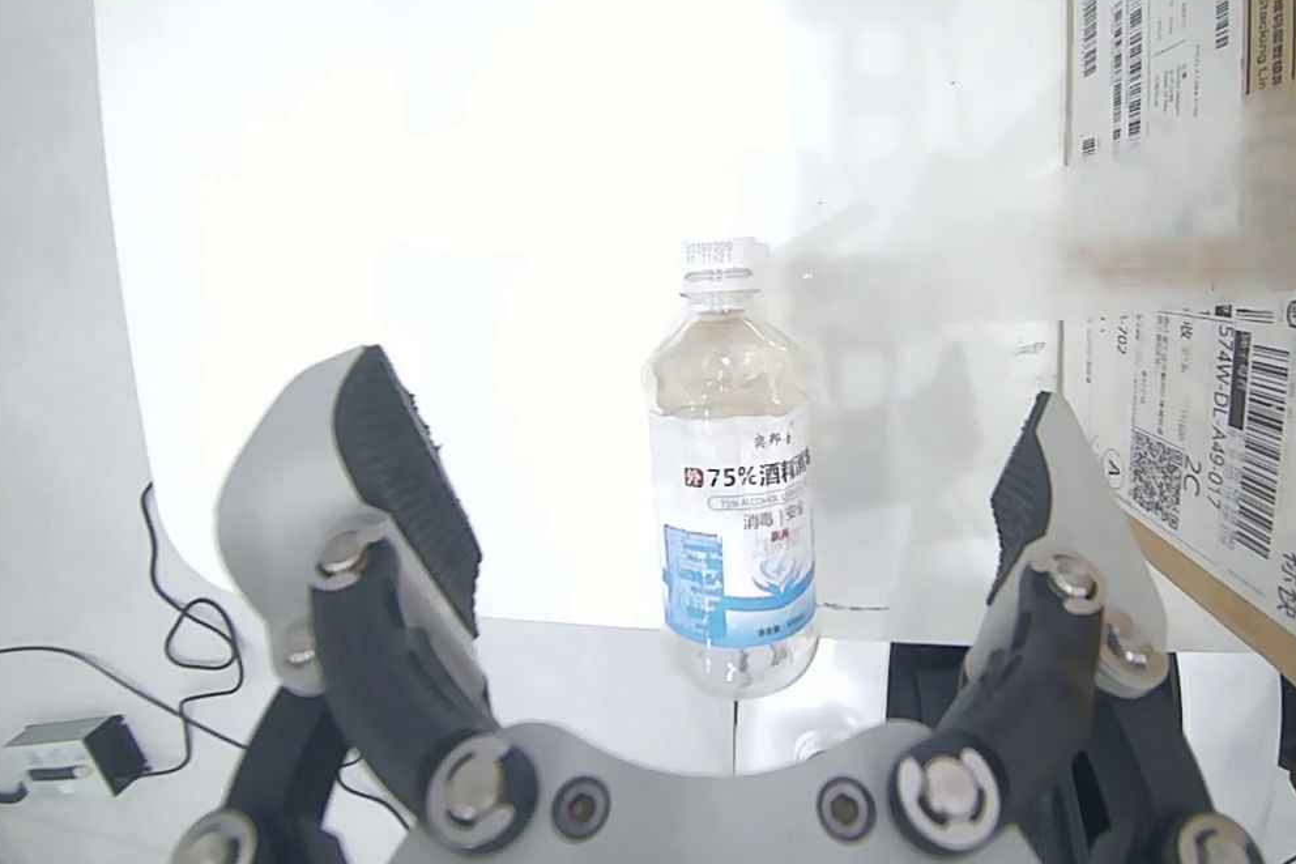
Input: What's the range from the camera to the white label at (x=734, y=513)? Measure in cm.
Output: 21.6 cm
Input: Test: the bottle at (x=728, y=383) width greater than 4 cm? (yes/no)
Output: yes
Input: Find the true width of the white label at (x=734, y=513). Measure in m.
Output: 0.055 m
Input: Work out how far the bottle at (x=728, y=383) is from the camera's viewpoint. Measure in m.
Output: 0.214 m
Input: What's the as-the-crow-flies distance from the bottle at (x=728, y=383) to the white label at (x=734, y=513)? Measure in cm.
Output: 4.5 cm
